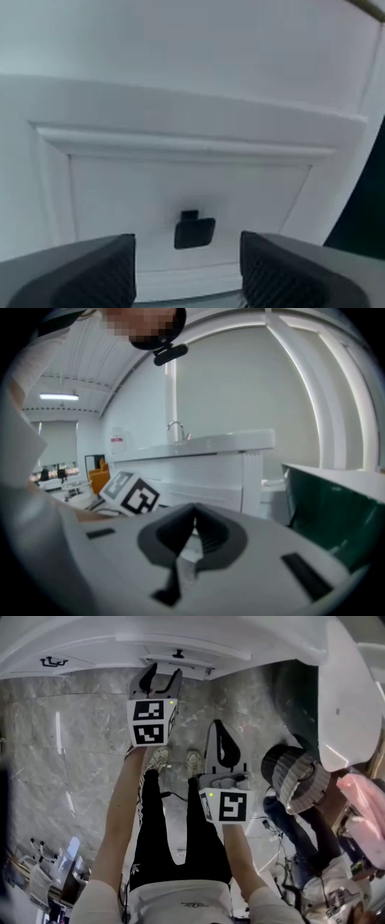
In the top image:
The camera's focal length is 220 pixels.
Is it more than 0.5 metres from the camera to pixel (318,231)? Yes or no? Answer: No.
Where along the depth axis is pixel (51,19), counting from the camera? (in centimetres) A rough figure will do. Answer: It's about 10 centimetres away.
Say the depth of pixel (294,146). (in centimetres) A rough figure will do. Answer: It's roughly 18 centimetres from the lens.
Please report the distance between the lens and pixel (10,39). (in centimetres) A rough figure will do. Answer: About 10 centimetres from the camera.
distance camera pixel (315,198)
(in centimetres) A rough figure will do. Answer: It's about 22 centimetres away.
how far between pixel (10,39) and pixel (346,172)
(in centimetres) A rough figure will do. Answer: 31 centimetres or so.
